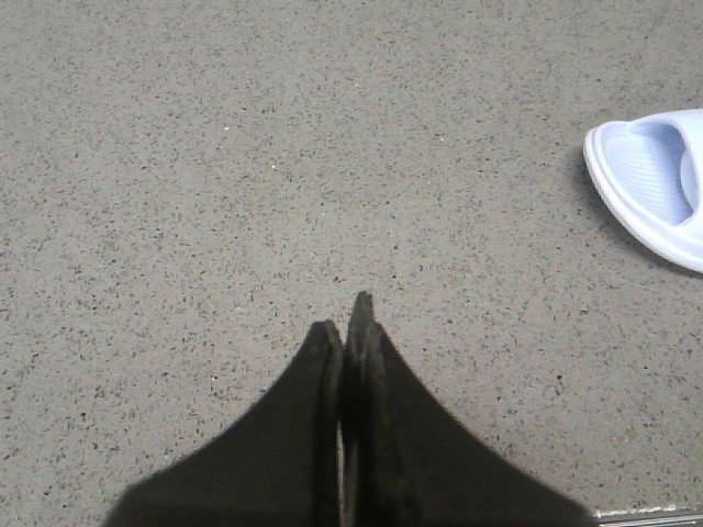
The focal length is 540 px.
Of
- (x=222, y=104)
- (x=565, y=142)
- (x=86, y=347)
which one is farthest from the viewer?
(x=222, y=104)

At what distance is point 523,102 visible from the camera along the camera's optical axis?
0.383 meters

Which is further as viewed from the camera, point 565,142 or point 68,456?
point 565,142

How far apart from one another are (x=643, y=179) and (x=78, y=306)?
0.331 meters

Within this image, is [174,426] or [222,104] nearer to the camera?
[174,426]

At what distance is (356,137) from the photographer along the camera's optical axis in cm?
36.9

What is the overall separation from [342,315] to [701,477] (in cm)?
18.7

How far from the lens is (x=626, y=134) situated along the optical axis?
1.078 feet

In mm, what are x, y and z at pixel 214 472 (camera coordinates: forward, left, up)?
(63, 16, -27)

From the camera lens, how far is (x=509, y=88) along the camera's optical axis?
0.391 meters

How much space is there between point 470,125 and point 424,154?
0.042 metres

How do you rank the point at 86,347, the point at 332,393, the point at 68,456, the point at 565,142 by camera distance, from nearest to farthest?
the point at 332,393 → the point at 68,456 → the point at 86,347 → the point at 565,142

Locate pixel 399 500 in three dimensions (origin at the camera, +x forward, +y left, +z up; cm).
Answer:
(6.1, -0.5, -3.0)

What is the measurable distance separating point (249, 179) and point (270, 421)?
0.939 feet

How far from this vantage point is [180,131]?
0.376 m

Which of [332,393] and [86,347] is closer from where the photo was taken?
[332,393]

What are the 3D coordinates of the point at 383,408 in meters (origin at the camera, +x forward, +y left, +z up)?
(0.082, -0.005, -0.026)

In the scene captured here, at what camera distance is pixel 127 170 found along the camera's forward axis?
1.173ft

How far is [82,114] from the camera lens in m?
0.386

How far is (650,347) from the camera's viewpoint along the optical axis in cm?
28.5

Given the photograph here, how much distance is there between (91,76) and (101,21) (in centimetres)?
6.7

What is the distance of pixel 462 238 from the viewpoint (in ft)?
1.059

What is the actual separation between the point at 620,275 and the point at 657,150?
81 millimetres
